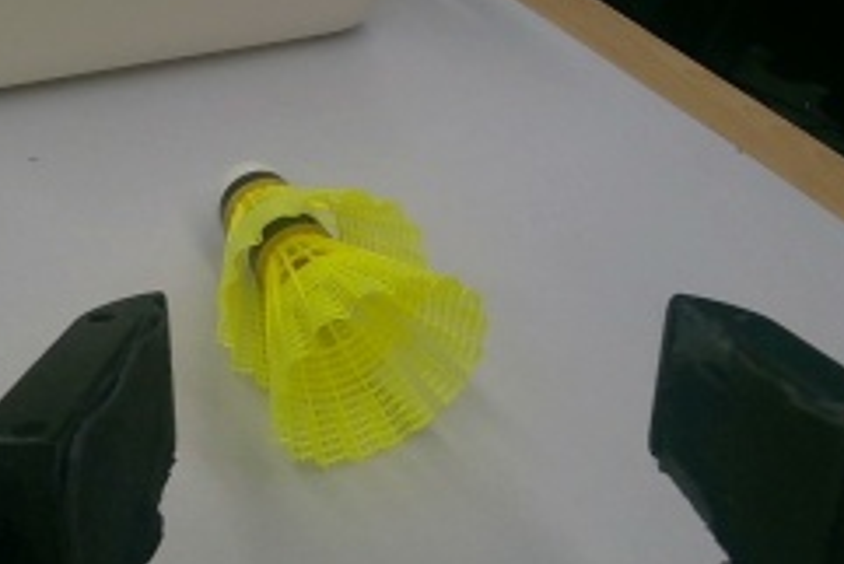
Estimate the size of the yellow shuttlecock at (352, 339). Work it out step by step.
Physical size ≈ 9.6 cm
Opposite edges: (226, 198), (427, 422)
Apparent size = √((427 - 226)² + (422 - 198)²) = 301 px
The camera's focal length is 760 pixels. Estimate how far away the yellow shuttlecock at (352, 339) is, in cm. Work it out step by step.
Depth = focal length · physical size / apparent size = 760 · 9.6 / 301 = 24.2 cm
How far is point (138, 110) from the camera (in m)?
0.31
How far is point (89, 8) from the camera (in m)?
0.29
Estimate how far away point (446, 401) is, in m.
0.23
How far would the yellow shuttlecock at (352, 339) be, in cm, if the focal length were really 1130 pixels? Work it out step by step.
Depth = focal length · physical size / apparent size = 1130 · 9.6 / 301 = 36.0 cm
